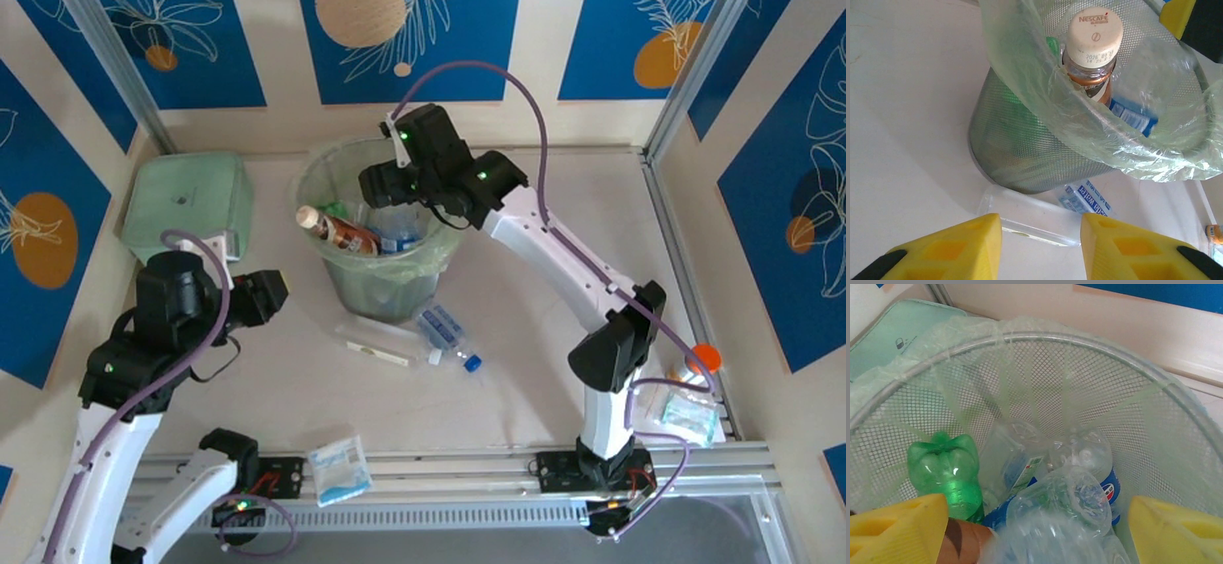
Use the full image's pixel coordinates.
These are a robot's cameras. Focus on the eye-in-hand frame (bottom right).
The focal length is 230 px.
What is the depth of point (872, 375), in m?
0.175
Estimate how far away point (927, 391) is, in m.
0.194
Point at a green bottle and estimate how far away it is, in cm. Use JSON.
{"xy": [946, 473], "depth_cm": 18.9}
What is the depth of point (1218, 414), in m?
0.415
